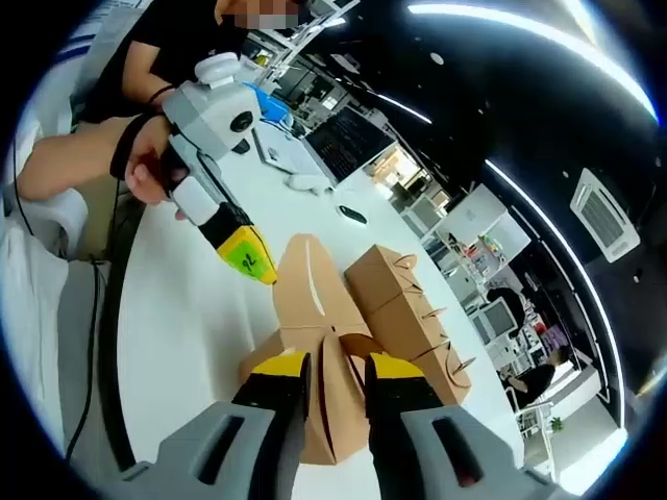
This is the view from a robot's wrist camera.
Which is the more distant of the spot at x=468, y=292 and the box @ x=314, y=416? The spot at x=468, y=292.
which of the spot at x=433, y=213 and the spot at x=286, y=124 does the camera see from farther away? The spot at x=433, y=213.
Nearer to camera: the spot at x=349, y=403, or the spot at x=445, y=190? The spot at x=349, y=403.
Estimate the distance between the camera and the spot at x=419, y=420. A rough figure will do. Approx. 5 centimeters.
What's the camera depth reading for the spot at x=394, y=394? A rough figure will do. Approx. 7 centimeters.
